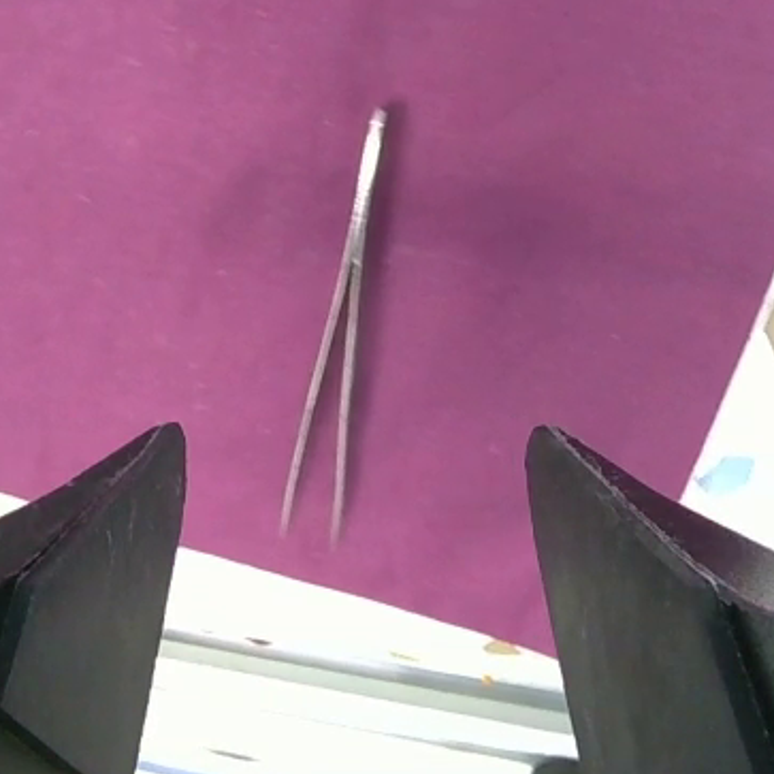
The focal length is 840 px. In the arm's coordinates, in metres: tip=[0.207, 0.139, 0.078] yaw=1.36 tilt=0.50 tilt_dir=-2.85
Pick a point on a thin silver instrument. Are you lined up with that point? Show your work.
Thin silver instrument: pixel (352, 263)
Spot straight below the gripper: (428, 302)
Offset right in the picture ≈ -0.018 m
Offset up in the picture ≈ 0.009 m
Picture right, in the arm's axes = (cos(yaw), sin(yaw)) = (cos(1.36), sin(1.36)) = (0.209, 0.978)
Picture up, in the arm's axes = (-sin(yaw), cos(yaw)) = (-0.978, 0.209)
Move = offset right * picture right + offset up * picture up = -0.018 * (0.209, 0.978) + 0.009 * (-0.978, 0.209) = (-0.013, -0.016) m
New position = tip + move = (0.207, 0.139) + (-0.013, -0.016) = (0.194, 0.123) m
Distance to move = sqrt((-0.013)^2 + (-0.016)^2) = 0.021 m
Lined up (within 0.02 m)? 0.021 >= 0.02, so no
